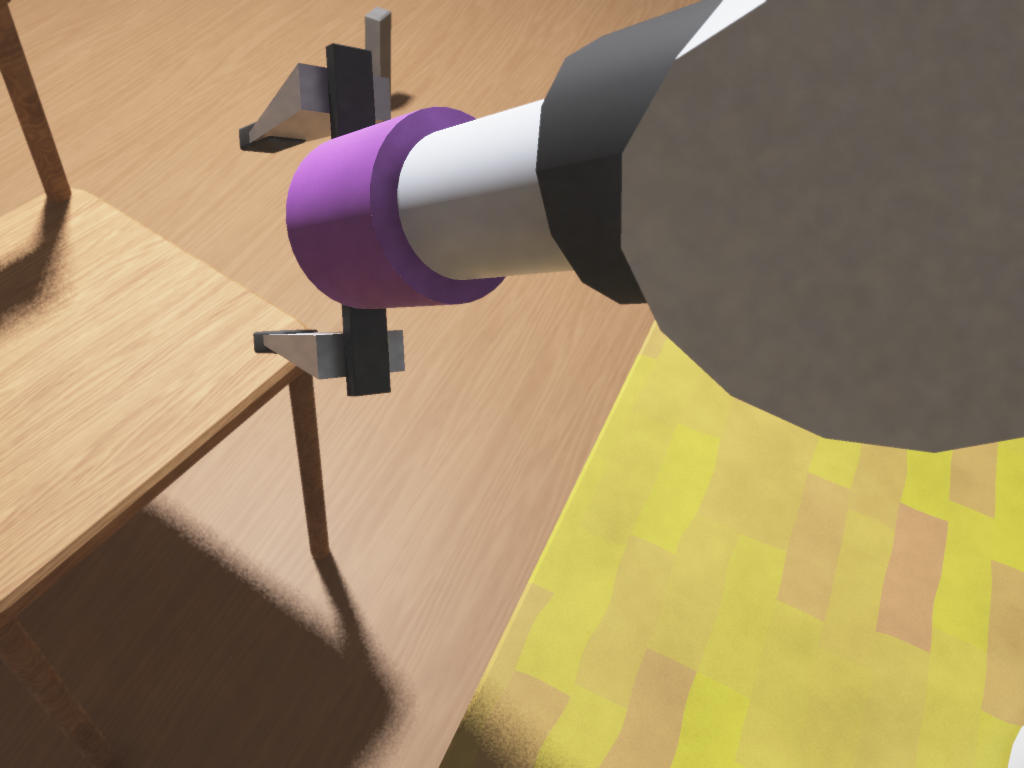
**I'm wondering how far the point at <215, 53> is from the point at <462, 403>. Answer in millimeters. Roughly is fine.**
1224

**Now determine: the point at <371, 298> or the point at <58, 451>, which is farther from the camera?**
point at <58, 451>

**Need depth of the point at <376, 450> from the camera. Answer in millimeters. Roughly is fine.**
1418

